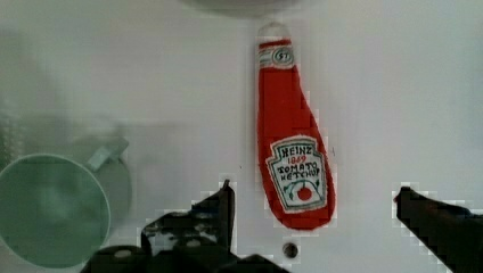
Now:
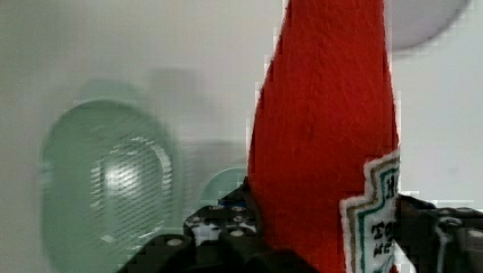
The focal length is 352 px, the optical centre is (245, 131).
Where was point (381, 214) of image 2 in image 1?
moved
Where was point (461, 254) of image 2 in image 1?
on the gripper
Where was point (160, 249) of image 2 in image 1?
on the gripper
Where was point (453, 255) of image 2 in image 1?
on the gripper
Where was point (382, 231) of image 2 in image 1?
moved
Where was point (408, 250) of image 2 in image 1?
on the gripper
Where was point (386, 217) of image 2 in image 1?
moved
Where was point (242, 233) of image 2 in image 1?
on the gripper
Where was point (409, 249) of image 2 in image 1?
on the gripper
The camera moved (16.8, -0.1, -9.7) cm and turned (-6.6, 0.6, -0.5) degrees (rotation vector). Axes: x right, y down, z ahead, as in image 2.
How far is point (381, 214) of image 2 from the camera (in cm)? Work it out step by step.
Match in image 1: it moved, so can't triangulate
Estimated depth ≈ 15.9 cm
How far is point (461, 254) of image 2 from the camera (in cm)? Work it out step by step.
Match in image 1: it moves with the camera, so can't triangulate
Estimated depth ≈ 9.7 cm
